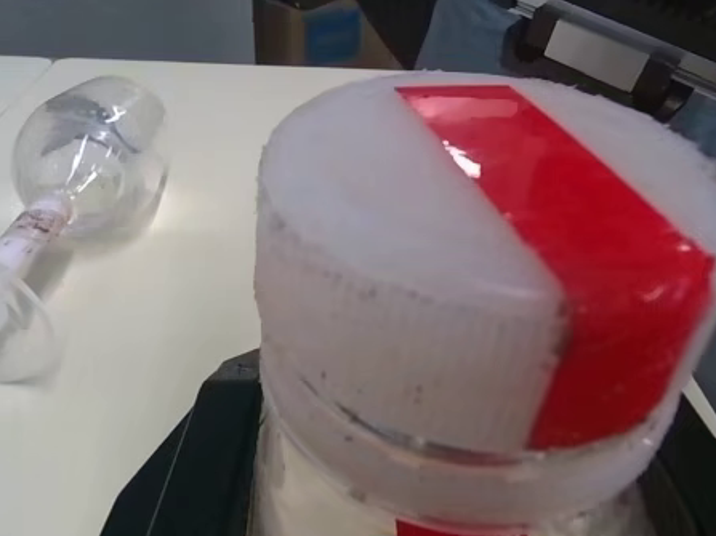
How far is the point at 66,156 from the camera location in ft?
1.072

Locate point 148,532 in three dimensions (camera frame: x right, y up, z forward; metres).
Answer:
(-0.020, -0.025, 0.059)

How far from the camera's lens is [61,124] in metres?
0.335

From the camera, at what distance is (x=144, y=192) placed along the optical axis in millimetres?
372

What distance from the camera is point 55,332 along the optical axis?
29.0 centimetres

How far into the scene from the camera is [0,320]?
281mm

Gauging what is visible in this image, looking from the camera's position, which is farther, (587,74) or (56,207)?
(56,207)

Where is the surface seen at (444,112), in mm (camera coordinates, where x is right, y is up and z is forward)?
(9, 15, 64)

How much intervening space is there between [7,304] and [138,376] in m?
0.065

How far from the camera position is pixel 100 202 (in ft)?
1.124

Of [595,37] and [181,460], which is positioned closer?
[181,460]

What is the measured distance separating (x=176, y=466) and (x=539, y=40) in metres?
0.099

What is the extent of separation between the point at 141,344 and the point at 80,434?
0.054m

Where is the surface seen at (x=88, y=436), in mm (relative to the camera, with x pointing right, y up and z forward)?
(-105, -66, 246)

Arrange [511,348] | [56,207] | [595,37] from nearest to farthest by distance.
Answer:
[511,348]
[595,37]
[56,207]

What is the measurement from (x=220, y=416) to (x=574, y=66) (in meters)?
0.093

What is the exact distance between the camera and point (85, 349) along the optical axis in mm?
284

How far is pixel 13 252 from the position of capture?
284 mm

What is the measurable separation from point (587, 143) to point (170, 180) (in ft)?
1.248

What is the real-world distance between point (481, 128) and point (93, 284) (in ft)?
0.985

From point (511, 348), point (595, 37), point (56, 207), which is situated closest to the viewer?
point (511, 348)

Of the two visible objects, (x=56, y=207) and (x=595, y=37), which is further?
(x=56, y=207)

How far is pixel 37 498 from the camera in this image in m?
0.223
